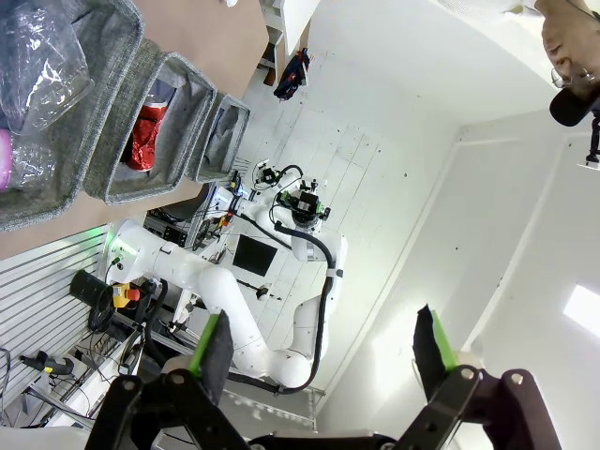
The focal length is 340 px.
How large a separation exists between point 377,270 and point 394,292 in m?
0.333

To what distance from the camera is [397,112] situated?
3711 millimetres

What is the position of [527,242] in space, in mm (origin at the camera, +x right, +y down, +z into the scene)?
(1542, 85, 1996)

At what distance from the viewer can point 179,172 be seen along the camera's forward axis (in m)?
0.645

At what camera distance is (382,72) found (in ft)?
10.946

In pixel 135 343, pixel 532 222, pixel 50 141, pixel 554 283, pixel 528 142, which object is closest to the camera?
pixel 50 141

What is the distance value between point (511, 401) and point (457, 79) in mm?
3189

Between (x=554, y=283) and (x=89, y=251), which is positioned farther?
(x=554, y=283)

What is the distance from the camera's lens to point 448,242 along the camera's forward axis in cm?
307.4

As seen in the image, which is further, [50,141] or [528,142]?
[528,142]

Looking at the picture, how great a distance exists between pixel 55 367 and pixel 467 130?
4.139m

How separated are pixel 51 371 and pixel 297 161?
339.4 cm

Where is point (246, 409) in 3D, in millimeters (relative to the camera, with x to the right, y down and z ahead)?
(-567, 1762, 2999)

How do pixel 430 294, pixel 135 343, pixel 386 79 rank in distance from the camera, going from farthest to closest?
pixel 386 79 > pixel 430 294 > pixel 135 343

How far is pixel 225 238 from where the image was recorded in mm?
3006

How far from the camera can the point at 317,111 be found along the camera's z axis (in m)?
3.717

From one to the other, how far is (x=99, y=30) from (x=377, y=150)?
12.263 feet

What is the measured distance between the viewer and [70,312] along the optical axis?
76.2 centimetres

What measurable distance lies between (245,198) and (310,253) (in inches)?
54.21

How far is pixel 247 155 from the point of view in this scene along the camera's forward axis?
148.40 inches

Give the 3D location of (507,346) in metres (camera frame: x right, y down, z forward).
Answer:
(1.285, 0.734, 1.790)

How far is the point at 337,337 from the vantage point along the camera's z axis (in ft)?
13.275

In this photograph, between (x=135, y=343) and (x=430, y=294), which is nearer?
(x=135, y=343)
